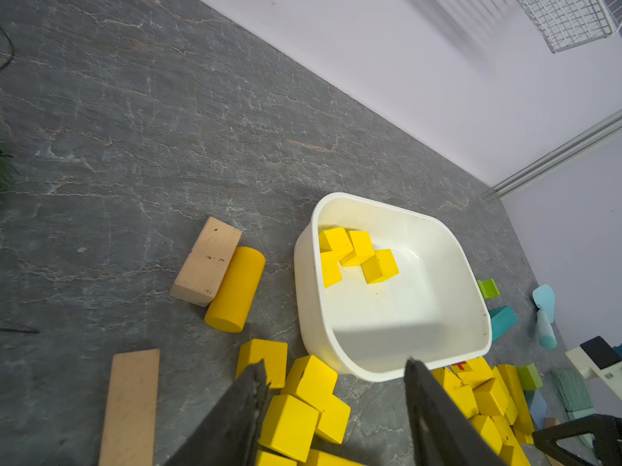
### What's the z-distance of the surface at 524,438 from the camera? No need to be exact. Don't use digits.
Thirty-three centimetres

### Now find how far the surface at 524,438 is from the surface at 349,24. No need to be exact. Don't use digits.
Sixty-four centimetres

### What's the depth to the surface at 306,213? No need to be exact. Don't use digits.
Thirty-two centimetres

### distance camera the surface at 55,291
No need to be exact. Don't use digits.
Eighteen centimetres

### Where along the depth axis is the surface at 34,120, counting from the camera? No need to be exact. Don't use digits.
Twenty-two centimetres

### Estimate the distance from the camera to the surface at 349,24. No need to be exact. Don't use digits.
Forty-four centimetres

